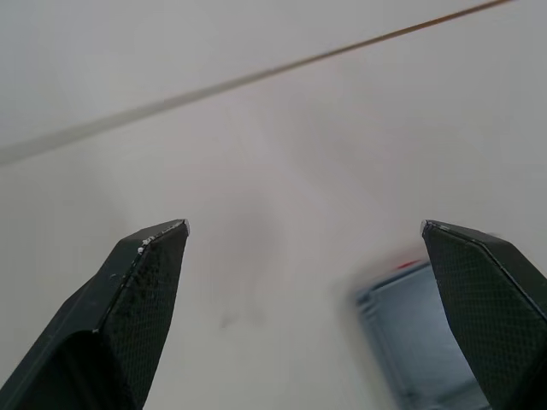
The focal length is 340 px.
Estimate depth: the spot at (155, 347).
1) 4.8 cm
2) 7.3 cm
2)
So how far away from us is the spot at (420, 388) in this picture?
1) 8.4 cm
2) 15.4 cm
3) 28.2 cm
2)
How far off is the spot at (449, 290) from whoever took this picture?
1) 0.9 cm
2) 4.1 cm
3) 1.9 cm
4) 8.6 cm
4)
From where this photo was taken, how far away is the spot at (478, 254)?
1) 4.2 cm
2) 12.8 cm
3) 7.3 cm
3)
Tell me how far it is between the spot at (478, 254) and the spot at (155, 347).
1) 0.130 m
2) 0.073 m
2)
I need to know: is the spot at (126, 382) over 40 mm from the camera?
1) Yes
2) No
1)
